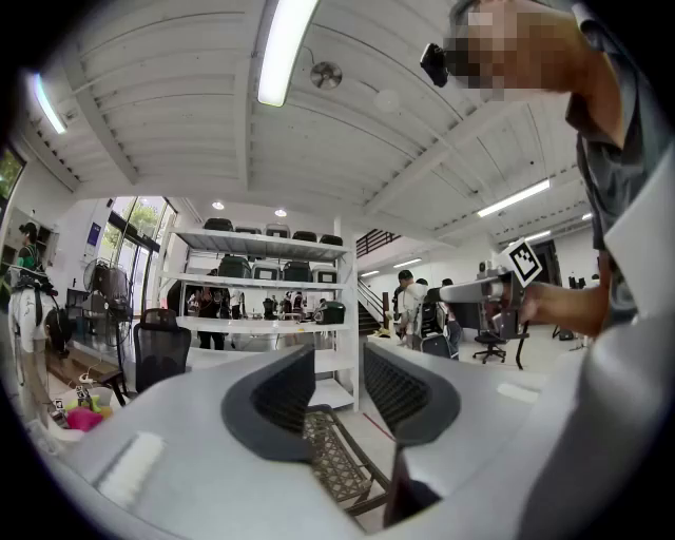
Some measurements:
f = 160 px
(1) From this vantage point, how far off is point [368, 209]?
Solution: Its depth is about 256.9 cm.
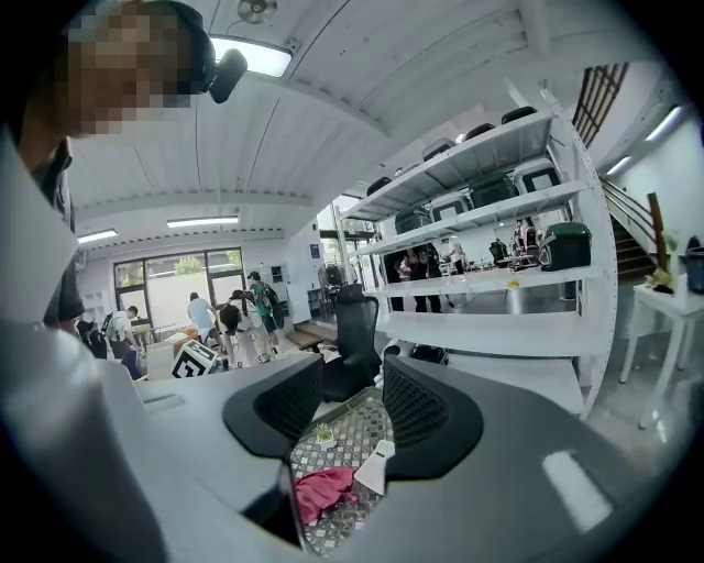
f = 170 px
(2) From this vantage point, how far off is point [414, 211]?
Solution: Its depth is about 123.5 cm.
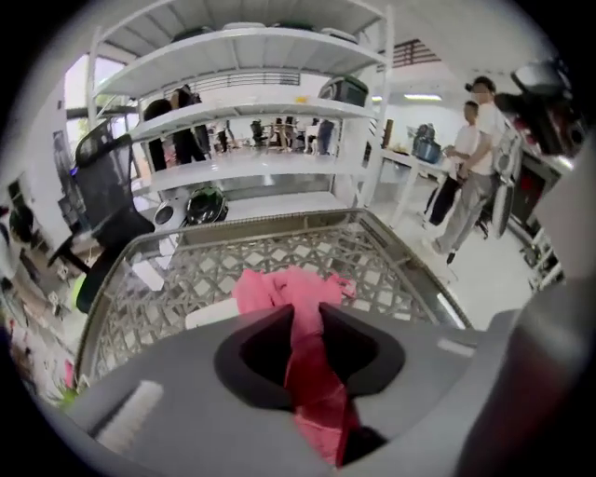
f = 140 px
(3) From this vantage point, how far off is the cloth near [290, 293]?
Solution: Its depth is about 10.4 cm.
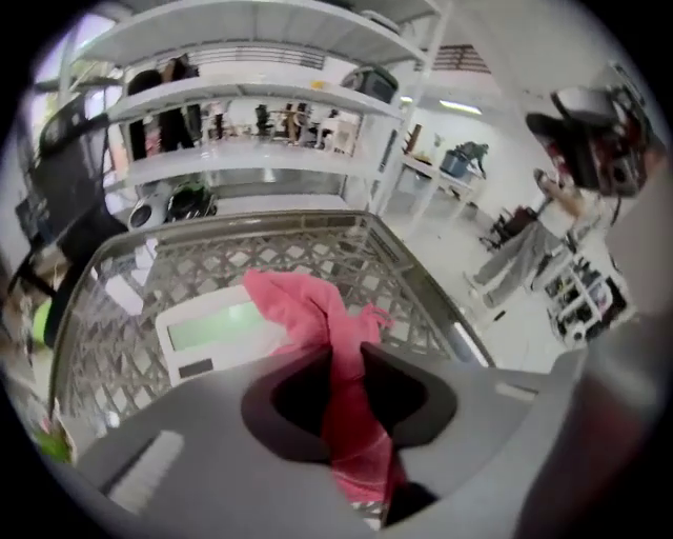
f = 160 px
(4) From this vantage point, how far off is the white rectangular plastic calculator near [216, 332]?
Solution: Its depth is about 9.6 cm.
